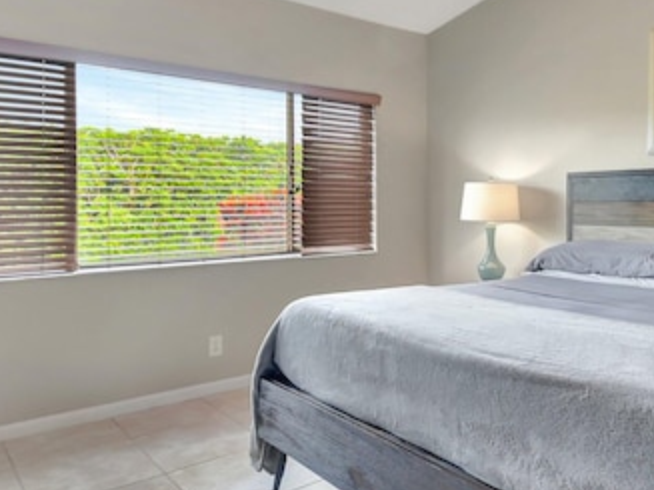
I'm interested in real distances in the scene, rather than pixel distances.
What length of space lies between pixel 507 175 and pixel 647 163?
981mm

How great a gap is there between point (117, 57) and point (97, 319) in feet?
4.44

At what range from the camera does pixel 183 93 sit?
11.5ft

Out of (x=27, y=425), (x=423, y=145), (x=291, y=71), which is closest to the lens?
(x=27, y=425)

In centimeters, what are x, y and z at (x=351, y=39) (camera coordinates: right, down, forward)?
(17, -139, 398)

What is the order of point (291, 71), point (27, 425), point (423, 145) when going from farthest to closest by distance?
point (423, 145) → point (291, 71) → point (27, 425)

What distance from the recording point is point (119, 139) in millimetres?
3316

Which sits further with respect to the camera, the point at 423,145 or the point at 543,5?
the point at 423,145

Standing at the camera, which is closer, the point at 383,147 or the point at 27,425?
the point at 27,425

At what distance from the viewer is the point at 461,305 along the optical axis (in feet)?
7.24

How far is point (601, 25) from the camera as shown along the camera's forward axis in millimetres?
3249

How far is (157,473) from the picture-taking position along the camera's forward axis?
8.88 ft

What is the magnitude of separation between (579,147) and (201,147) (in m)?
2.24

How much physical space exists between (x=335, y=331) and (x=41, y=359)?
5.87ft

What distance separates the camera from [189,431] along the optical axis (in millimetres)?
3137

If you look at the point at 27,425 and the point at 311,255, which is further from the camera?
the point at 311,255

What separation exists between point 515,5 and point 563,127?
36.3 inches

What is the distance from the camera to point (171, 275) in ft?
11.4

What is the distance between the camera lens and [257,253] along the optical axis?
12.6 ft

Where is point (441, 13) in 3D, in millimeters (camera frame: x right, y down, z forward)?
(805, -1629, 4042)

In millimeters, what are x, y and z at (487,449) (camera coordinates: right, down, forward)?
(404, 506, 1485)

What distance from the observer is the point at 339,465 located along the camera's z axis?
79.4 inches

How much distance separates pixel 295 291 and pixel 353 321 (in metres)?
1.90
